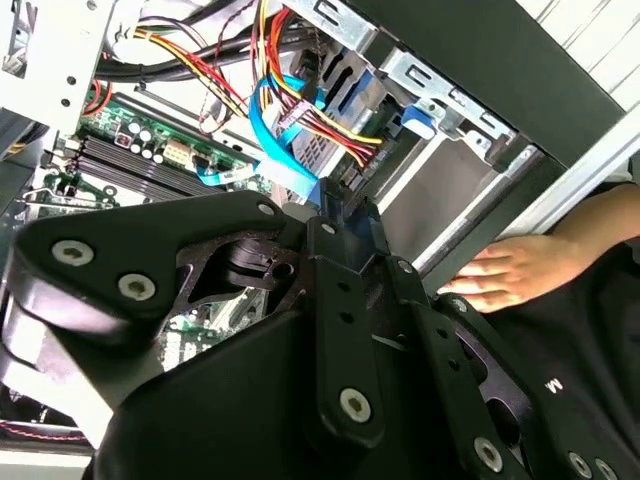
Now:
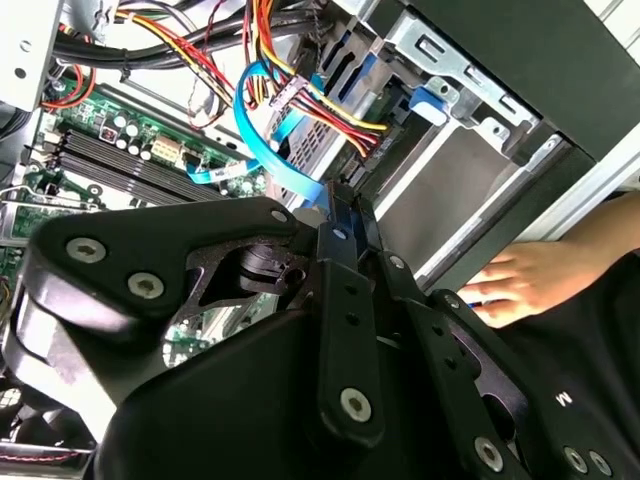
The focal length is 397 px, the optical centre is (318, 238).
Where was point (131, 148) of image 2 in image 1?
[144, 152]
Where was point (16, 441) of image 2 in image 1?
[44, 421]
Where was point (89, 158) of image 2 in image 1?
[105, 161]
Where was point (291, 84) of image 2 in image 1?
[298, 107]
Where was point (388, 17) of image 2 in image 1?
[381, 51]
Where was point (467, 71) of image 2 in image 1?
[451, 93]
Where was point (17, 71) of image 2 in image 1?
[63, 101]
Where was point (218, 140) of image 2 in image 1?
[225, 143]
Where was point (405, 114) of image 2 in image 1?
[398, 129]
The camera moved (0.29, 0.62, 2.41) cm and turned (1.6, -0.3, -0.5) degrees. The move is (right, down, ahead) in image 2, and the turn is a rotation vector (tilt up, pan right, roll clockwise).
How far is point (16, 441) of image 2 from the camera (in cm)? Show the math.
In image 1: (44, 421)
Lens distortion: small
With the camera's turn undone = (44, 421) rotated by (-1.6, 0.3, 0.5) degrees = (42, 431)
Parallax in x = 42 - 16 = 26 px
Pixels from centre = 42 - 318 = -276 px
Depth = (focal length * move right - pixels from centre * move ahead) / parallax = (397 * 0.29 - (-276) * 2.41) / 26 = (115.13 - (-665.16)) / 26 = 780.29 / 26 = 30.0 cm
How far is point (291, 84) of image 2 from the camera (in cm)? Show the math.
In image 1: (298, 107)
Lens distortion: small
With the camera's turn undone = (298, 107) rotated by (-1.6, 0.3, 0.5) degrees = (301, 119)
Parallax in y = 119 - 84 = 35 px
Pixels from centre = 119 - 238 = -119 px
Depth = (focal length * move down - pixels from centre * move ahead) / parallax = (397 * 0.62 - (-119) * 2.41) / 35 = (246.14 - (-286.79)) / 35 = 532.93 / 35 = 15.2 cm
